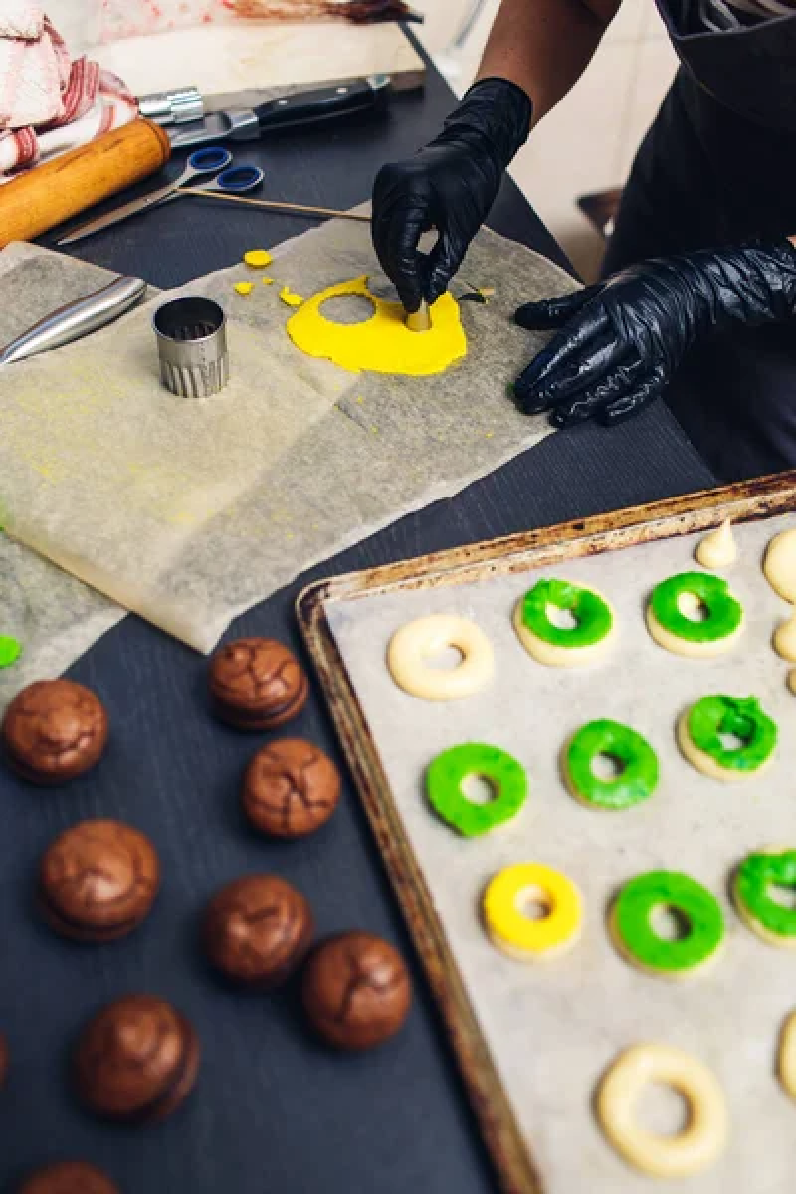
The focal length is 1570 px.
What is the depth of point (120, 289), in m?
1.06
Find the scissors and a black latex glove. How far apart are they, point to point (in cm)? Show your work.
Scissors: pixel (172, 190), depth ~ 116.7 cm
Black latex glove: pixel (446, 190), depth ~ 105.6 cm
Difference in the image plane ~ 20.3 cm
Depth difference = 116.7 - 105.6 = 11.1 cm
Total distance = sqrt(difference in the image plane**2 + depth difference**2) = sqrt(20.3**2 + 11.1**2) = 23.1 cm
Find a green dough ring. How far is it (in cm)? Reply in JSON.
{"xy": [679, 902], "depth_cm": 81.5}
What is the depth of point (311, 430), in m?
1.01
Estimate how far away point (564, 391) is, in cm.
101.2
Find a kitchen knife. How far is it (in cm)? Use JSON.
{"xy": [285, 114], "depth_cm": 122.1}
